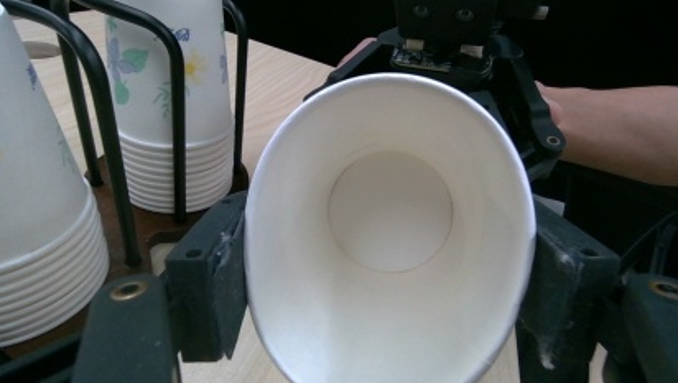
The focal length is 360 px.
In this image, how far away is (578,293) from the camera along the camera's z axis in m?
0.067

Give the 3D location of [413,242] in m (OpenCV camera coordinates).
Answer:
(0.025, 0.017, 0.118)

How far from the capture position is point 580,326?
2.70 inches

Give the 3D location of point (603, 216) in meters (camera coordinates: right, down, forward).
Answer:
(0.301, 0.028, 0.404)

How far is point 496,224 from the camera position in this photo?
0.087 m

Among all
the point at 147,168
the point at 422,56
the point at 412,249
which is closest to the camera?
the point at 412,249

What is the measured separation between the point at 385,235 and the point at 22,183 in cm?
12.6

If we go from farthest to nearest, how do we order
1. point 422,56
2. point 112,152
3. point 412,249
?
point 422,56 > point 112,152 > point 412,249

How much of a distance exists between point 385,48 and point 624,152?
0.244m

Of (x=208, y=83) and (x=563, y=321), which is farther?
(x=208, y=83)

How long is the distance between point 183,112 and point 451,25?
138 millimetres

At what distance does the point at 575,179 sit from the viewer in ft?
1.330

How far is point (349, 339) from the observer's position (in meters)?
0.091

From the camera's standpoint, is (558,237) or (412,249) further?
(412,249)

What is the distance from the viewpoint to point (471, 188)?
0.094 meters

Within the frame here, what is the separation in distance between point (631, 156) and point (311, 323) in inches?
13.25

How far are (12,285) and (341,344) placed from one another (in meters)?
0.131

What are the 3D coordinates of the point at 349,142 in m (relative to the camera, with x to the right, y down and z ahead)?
(0.003, -0.013, 0.096)

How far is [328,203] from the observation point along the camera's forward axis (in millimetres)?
119

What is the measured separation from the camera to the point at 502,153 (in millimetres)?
76

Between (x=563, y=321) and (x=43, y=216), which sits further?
(x=43, y=216)

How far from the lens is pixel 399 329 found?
0.093 metres

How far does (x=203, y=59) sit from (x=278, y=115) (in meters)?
0.203
